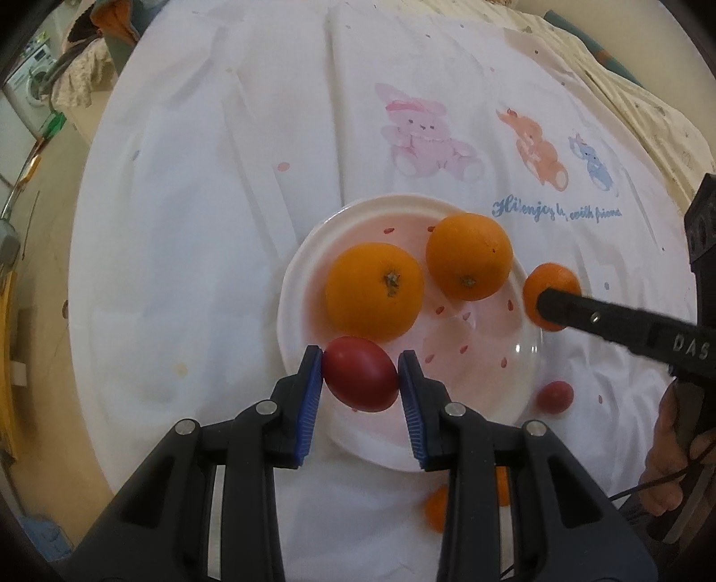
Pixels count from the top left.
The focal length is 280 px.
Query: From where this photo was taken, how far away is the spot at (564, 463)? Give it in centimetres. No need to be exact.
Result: The camera is 5 centimetres from the spot at (564, 463).
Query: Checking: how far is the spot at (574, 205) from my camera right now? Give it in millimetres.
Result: Approximately 260 millimetres.
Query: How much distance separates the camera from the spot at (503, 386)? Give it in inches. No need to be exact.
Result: Roughly 7 inches from the viewpoint.
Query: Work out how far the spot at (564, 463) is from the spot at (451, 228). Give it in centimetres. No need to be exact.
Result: roughly 15 centimetres
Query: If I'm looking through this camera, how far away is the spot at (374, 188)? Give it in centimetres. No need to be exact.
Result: Its depth is about 22 centimetres.
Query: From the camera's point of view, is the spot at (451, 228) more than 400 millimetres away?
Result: No.
